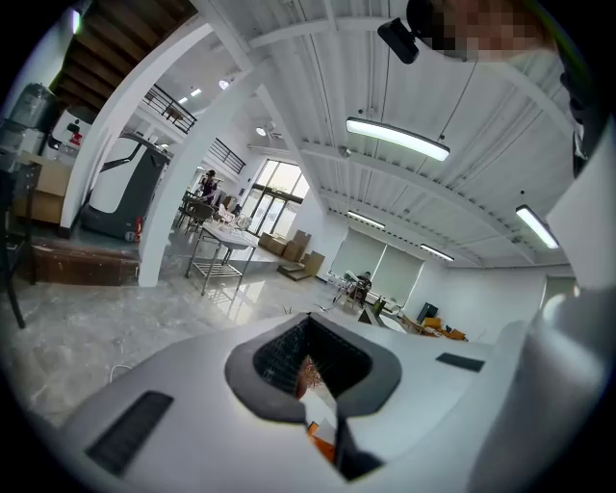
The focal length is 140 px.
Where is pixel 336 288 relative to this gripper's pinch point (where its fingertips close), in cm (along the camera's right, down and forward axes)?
(96.3, 145.6, 449.1)

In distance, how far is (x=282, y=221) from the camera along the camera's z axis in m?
4.983

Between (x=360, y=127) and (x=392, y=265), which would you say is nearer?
(x=360, y=127)

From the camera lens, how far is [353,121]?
1273 mm

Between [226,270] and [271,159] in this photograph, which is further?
[271,159]

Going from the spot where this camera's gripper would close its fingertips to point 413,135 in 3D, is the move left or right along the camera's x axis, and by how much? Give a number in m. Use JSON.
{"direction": "right", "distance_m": 1.060}

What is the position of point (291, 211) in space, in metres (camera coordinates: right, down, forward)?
(-0.534, -1.068, 4.906)

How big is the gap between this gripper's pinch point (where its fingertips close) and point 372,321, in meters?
1.470

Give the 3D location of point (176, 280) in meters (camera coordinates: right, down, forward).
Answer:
(-1.622, 0.479, 1.430)

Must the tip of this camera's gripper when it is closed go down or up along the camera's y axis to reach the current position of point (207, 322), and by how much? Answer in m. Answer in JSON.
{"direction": "down", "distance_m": 0.732}

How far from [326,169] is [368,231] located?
232.8 centimetres

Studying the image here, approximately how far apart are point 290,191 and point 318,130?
2.911 m

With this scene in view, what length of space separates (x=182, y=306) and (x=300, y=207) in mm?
4412

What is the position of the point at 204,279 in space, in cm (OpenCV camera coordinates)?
(-148.8, 54.5, 183.6)

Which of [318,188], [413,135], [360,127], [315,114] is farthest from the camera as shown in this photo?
[318,188]

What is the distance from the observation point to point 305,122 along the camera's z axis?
1968 millimetres

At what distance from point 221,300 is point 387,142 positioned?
3072mm

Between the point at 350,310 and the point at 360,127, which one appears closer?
the point at 360,127

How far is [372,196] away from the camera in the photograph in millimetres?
3323

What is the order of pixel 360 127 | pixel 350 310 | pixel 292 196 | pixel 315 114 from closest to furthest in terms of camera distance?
1. pixel 360 127
2. pixel 315 114
3. pixel 350 310
4. pixel 292 196

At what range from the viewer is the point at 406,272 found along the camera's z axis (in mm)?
3996

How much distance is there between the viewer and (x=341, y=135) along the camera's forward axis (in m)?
1.936

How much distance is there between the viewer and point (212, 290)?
67.76 inches

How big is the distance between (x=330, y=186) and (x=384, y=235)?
2235 millimetres

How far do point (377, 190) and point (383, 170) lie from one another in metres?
1.027

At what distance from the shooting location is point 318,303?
10.183 feet

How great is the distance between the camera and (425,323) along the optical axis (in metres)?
3.362
